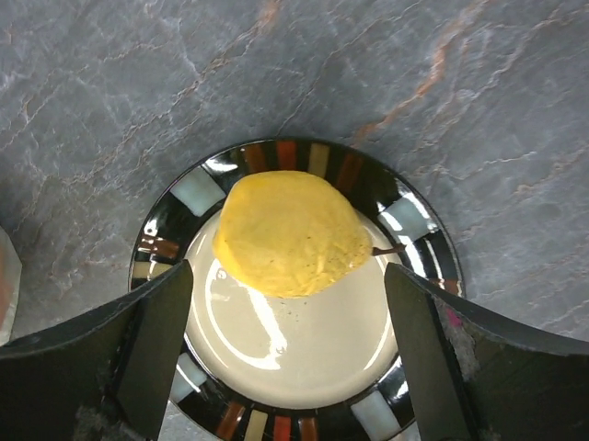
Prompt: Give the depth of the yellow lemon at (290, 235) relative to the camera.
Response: 6.6 in.

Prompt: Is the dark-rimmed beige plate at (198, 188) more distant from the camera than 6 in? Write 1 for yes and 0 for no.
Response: 1

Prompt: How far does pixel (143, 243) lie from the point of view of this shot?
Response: 9.6 in.

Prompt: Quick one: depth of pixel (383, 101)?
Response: 9.1 in.

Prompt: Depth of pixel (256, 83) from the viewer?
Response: 9.5 in.

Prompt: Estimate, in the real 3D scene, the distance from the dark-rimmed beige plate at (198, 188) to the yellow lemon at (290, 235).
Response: 3.7 in.

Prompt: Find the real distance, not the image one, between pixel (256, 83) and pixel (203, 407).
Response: 9.1 in.

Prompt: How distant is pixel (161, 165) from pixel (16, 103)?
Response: 4.9 in.

